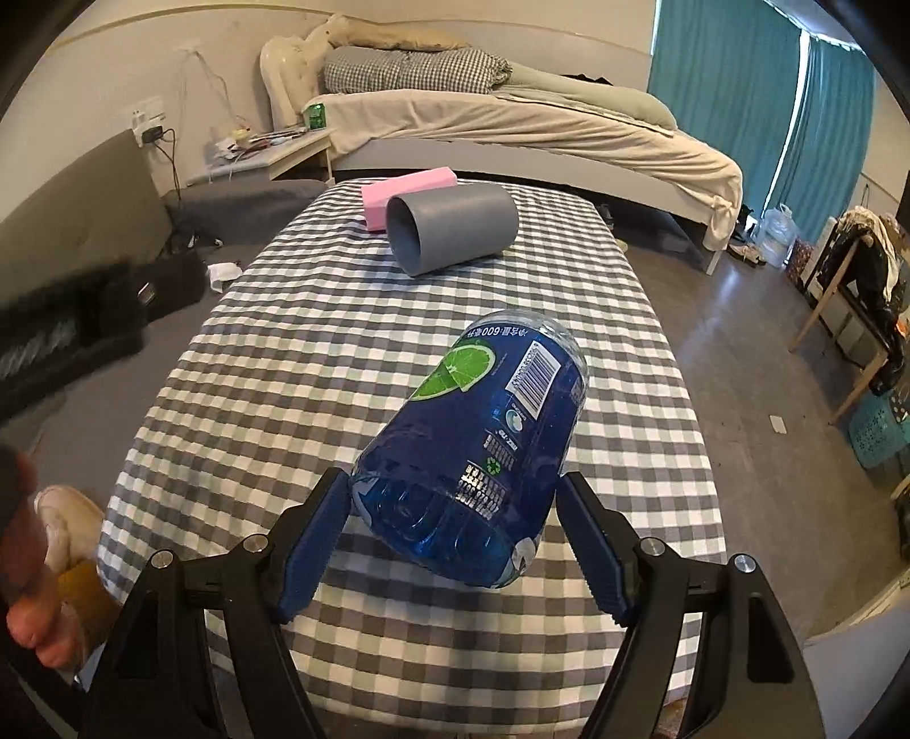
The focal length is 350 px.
**Does a 11 cm opening suffice to grasp the blue plastic bottle across its width?**
yes

**Not the pixel distance, the real one: how far is the pink block at (377, 193) from the blue plastic bottle at (456, 483)?**
31.4 cm

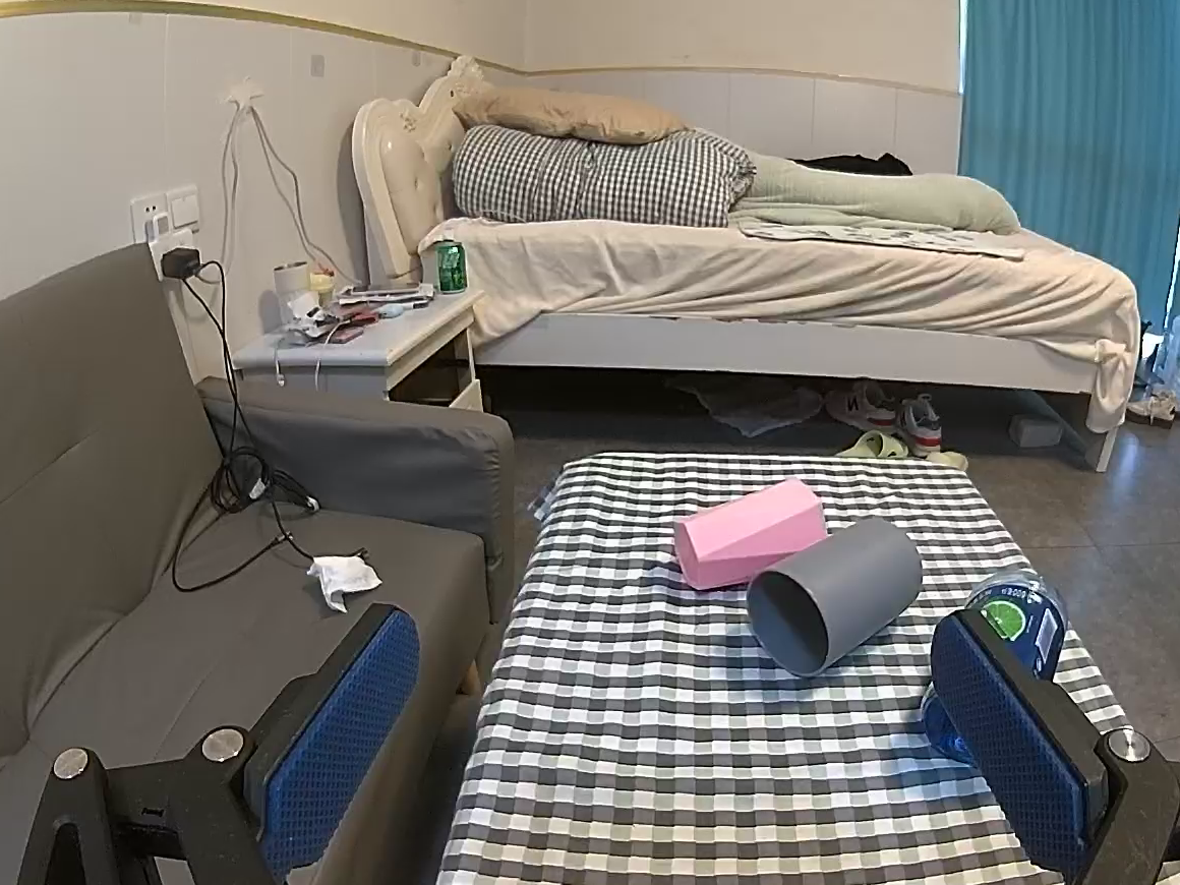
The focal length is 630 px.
**Not the pixel distance, the real one: how far is the pink block at (726, 543) from the grey cup at (834, 593)?**
9.4 cm

